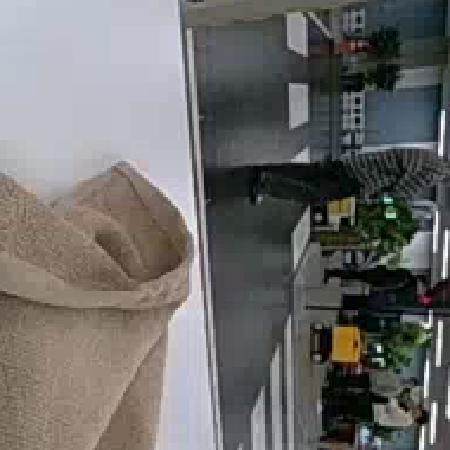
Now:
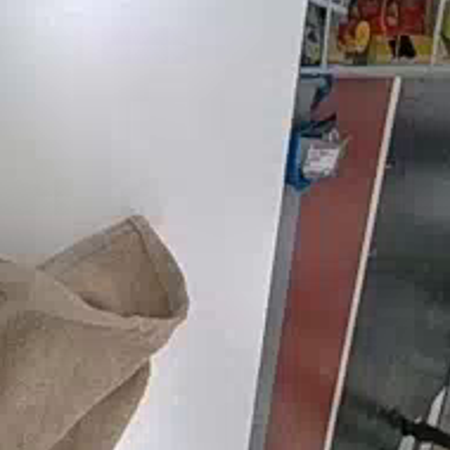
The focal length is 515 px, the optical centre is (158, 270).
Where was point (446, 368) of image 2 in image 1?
[287, 297]
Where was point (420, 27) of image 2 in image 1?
out of view
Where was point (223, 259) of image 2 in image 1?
[151, 106]
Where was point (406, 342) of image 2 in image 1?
[252, 279]
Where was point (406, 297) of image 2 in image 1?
[242, 238]
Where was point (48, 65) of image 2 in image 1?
out of view
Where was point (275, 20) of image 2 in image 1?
out of view
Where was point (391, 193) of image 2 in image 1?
[208, 142]
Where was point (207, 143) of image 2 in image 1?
out of view
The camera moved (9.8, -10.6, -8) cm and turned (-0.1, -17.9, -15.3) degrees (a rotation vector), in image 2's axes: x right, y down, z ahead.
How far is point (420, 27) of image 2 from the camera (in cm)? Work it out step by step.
Same point in image 1: out of view, so can't triangulate
Depth by eye ≈ 127.7 cm
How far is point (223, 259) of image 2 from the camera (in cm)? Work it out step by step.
Same point in image 1: (151, 106)
Lens distortion: small
With the camera's turn undone = (151, 106) rotated by (0.1, 17.9, 15.3) degrees = (362, 122)
Shift in x = 362 - 223 = 139 px
Pixels from centre = 362 - 158 = 204 px
Depth = (focal length · move right - pixels from centre · move ahead) / shift = (515 · 9.8 - 204 · (-8)) / 139 = (5047 - (-1632)) / 139 = 6679 / 139 = 48.1 cm
